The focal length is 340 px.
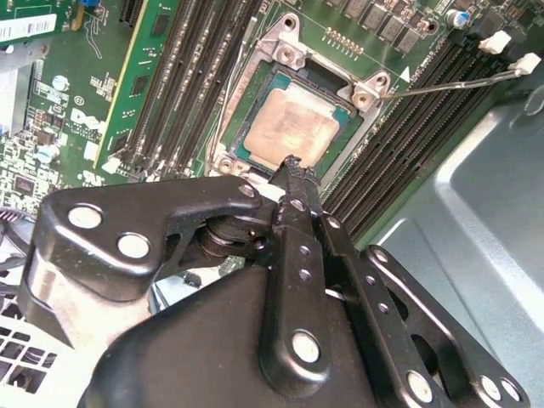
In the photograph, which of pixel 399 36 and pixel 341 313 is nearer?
pixel 341 313

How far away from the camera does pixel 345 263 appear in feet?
0.322

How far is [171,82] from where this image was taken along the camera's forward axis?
6.88 inches

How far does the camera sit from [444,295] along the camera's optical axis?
16.6 cm

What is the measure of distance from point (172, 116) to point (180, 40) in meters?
0.040

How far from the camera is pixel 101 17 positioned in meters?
0.161

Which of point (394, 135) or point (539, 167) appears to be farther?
point (394, 135)

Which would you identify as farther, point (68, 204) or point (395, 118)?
point (395, 118)

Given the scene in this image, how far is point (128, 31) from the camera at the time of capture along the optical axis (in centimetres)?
16.4

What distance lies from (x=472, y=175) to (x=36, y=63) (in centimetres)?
24.0

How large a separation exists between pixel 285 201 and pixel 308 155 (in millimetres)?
78

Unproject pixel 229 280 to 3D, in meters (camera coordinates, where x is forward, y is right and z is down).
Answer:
(0.078, -0.009, 0.018)

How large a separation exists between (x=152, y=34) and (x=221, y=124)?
0.187 ft

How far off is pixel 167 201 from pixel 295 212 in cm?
4.7

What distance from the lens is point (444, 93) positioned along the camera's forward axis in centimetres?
17.9

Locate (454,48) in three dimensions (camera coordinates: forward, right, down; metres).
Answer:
(0.163, 0.090, -0.075)

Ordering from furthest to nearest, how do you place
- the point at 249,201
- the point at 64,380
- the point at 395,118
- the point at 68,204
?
the point at 64,380 → the point at 395,118 → the point at 249,201 → the point at 68,204

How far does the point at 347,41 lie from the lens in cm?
16.5

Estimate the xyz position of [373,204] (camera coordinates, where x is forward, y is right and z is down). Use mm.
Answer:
(218, 67, 1)

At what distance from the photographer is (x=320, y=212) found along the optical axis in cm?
13.4

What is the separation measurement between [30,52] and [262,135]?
10.9 centimetres

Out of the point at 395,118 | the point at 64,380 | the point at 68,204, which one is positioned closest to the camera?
the point at 68,204

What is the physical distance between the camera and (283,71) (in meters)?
0.171
